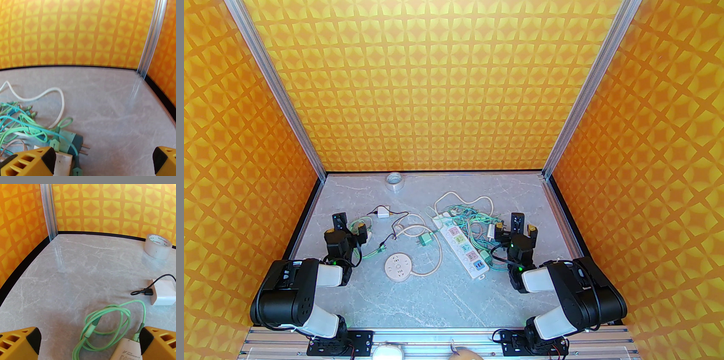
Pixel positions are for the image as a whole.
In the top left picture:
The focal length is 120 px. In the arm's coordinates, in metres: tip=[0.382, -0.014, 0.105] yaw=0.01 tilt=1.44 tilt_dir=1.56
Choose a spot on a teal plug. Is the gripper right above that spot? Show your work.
Teal plug: pixel (71, 140)
Spot straight below the gripper: (91, 174)
Error right in the image ≈ -0.036 m
Error up in the image ≈ 0.042 m
Image right, in the arm's axes = (cos(yaw), sin(yaw)) = (cos(0.01), sin(0.01)) = (1.000, 0.010)
Image up, in the arm's axes = (-sin(yaw), cos(yaw)) = (-0.010, 1.000)
Move = error right · image right + error up · image up = -0.036 · (1.000, 0.010) + 0.042 · (-0.010, 1.000) = (-0.036, 0.042) m
Goal = tip + move = (0.382, -0.014) + (-0.036, 0.042) = (0.346, 0.028) m
Length of the move = √((-0.036)² + 0.042²) = 0.055 m
Lined up (within 0.02 m)? 0.055 ≥ 0.02, so no
